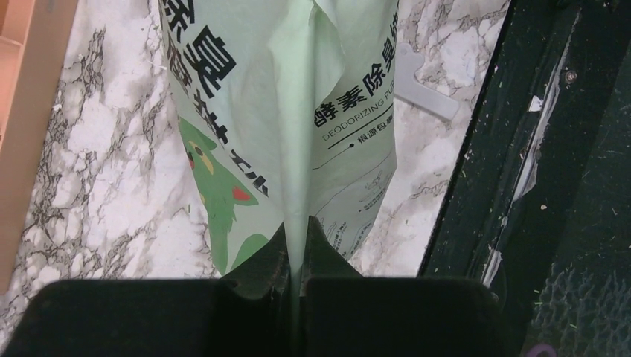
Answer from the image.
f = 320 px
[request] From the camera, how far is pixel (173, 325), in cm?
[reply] It's roughly 3.1 cm from the lens.
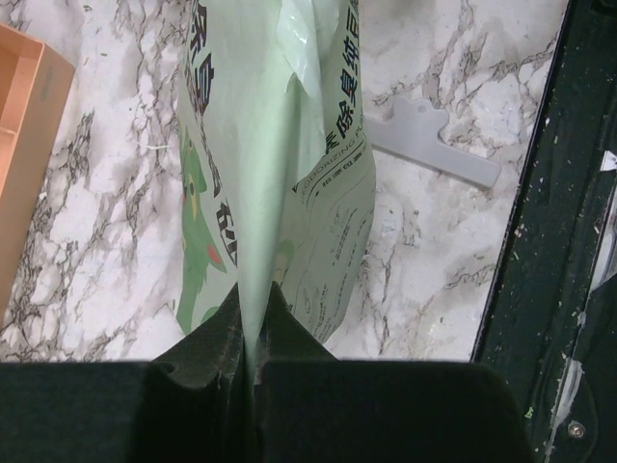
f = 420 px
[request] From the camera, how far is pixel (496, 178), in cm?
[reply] It's roughly 34.1 cm from the lens.
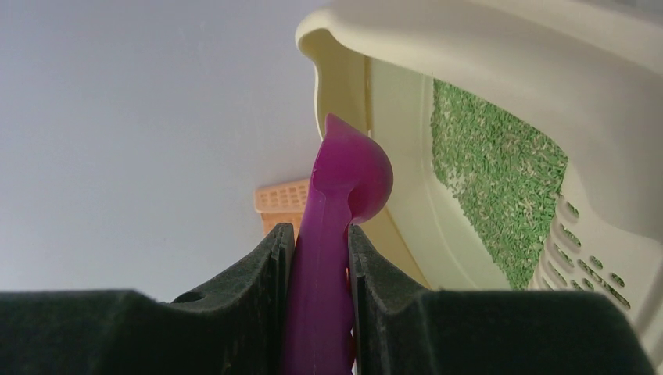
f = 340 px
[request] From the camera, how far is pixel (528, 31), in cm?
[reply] It's roughly 13.4 cm from the lens.
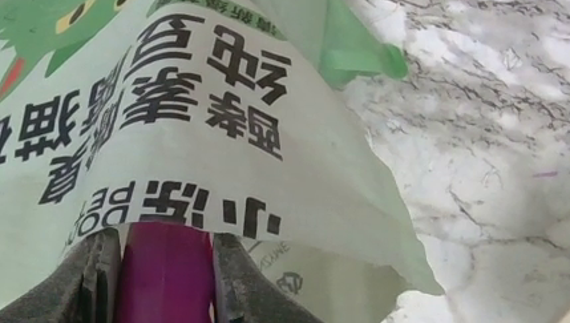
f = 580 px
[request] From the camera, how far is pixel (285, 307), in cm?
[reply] It's roughly 9.4 cm from the lens.
